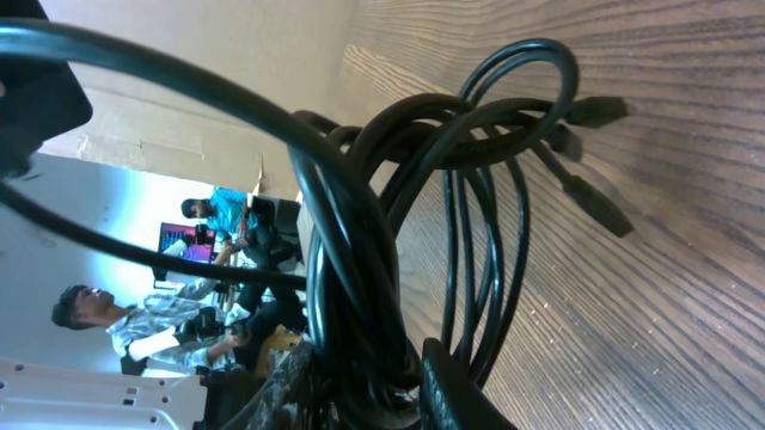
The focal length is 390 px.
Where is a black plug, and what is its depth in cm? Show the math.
Pixel: (595, 111)
Edge pixels: (596, 97), (596, 127)
Apparent span = 127 - 97 = 30 px
Physical span: about 1.7 cm
Depth = focal length * physical span / apparent span = 390 * 1.7 / 30 = 22.1 cm
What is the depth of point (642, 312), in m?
0.173
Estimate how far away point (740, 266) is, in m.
0.144
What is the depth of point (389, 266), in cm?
8.6
